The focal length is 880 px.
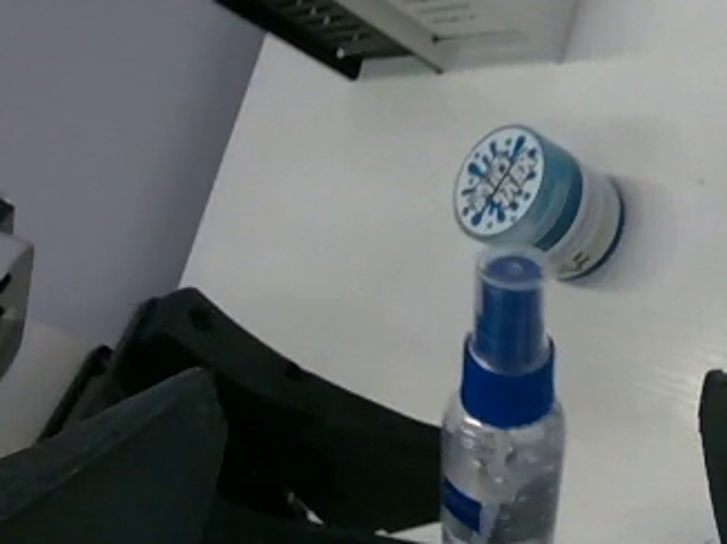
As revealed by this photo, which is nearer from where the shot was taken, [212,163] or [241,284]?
[241,284]

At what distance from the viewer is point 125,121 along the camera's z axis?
32.26 inches

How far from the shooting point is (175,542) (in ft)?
0.440

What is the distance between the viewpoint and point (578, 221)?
43.6 centimetres

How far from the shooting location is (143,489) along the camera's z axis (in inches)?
4.84

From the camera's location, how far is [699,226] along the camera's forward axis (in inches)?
16.61

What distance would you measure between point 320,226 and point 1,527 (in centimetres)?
59.0

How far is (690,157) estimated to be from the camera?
0.438 m

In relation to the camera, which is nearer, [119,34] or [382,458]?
[382,458]

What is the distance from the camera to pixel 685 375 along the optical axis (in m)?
0.404

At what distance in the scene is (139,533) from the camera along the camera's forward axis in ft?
0.398

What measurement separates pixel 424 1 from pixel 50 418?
0.370 m

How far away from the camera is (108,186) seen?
2.683ft

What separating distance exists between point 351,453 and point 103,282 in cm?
61.3

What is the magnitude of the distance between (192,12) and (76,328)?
308 mm

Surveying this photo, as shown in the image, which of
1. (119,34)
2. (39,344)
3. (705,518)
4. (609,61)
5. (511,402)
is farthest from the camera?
(119,34)

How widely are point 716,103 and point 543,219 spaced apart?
11.3 cm

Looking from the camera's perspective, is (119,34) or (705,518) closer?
(705,518)

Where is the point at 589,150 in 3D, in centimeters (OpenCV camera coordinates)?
(13.0, -7.0, 49.2)

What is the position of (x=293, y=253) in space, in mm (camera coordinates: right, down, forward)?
(-52, -15, 693)

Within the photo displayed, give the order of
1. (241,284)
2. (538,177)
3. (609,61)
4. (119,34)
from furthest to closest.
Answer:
1. (119,34)
2. (241,284)
3. (609,61)
4. (538,177)

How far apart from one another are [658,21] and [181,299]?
0.348 m

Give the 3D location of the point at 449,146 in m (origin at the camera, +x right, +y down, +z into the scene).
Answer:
(0.059, -0.085, 0.589)
